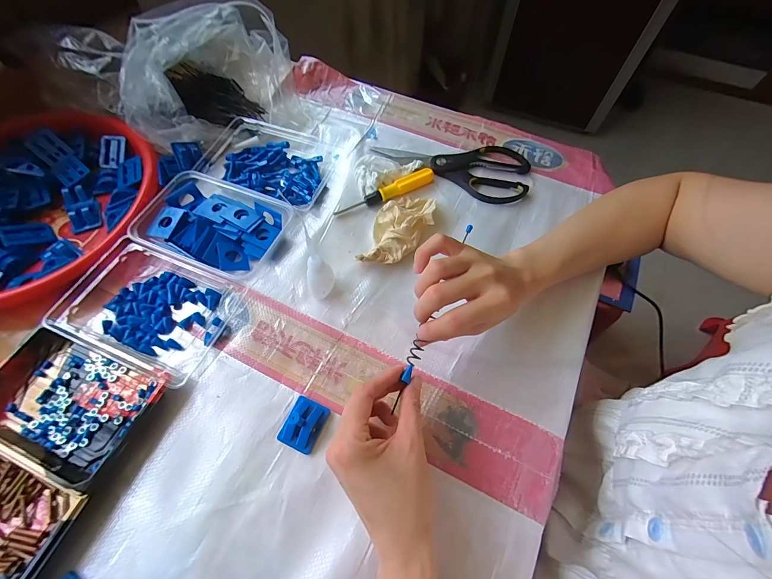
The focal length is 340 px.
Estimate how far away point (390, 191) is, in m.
0.432
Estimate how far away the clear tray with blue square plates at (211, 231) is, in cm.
40.5
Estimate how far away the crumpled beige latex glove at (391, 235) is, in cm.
40.6
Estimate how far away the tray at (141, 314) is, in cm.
36.1
